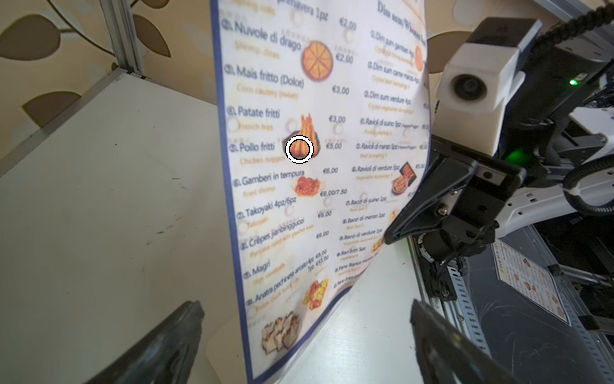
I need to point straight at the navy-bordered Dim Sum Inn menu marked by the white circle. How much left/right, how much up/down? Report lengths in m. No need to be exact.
0.00 left, 0.06 up
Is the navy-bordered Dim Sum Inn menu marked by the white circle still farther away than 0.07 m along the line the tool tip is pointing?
No
